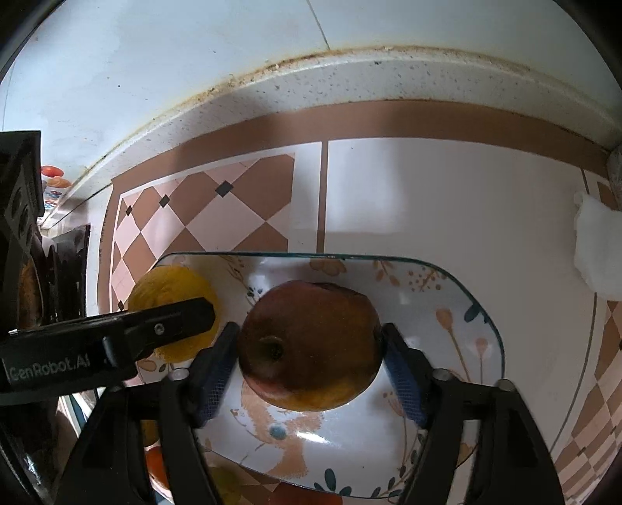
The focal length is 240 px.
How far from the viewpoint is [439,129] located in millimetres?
129

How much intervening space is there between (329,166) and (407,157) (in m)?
0.05

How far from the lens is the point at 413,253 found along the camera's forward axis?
0.436ft

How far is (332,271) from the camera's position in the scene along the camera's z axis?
123mm

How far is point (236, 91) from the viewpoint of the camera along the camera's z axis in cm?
13.9

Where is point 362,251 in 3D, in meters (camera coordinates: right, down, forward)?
(0.032, -0.007, 0.143)

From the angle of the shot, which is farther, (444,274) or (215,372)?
(444,274)

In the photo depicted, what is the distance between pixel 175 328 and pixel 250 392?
0.275ft

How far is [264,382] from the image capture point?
8.8cm

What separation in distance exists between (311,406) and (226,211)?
0.15 meters

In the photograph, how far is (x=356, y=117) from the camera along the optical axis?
149 millimetres

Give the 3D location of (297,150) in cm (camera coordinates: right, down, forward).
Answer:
(-0.9, -8.3, 16.3)

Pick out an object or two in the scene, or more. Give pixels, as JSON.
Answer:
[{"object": "floral glass plate", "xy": [446, 295]}]

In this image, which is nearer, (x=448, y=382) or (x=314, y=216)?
(x=448, y=382)

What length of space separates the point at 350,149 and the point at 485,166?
0.10 meters

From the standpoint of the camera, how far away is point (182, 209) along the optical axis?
0.20 m

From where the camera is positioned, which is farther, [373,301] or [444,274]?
[373,301]

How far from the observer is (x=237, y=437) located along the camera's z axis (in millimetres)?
147
